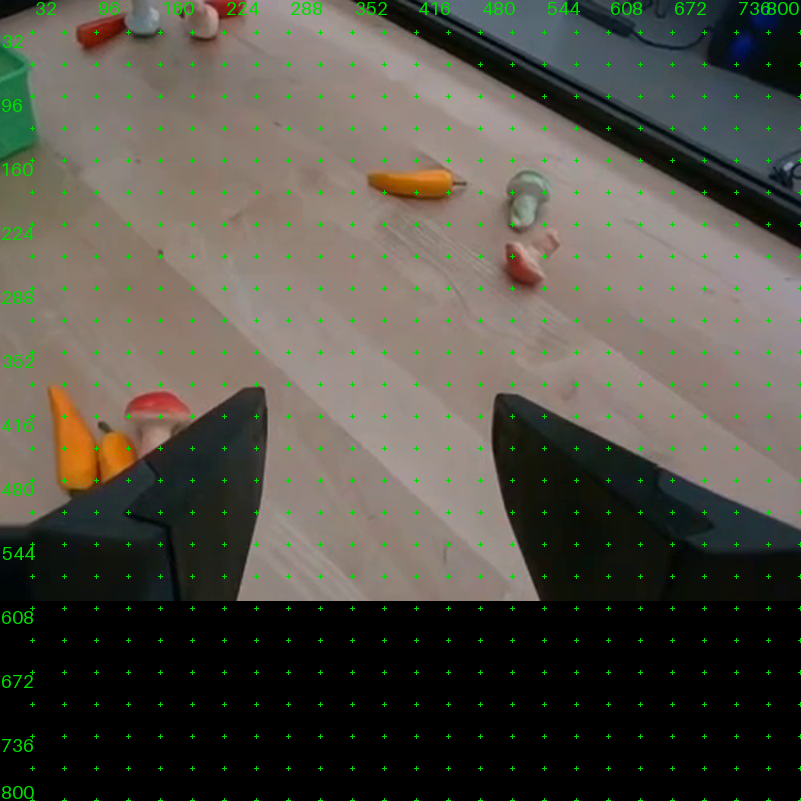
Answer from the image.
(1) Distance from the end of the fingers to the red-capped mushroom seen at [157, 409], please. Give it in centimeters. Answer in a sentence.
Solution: The red-capped mushroom seen at [157, 409] is located 17.3 cm from the end effector's fingertips.
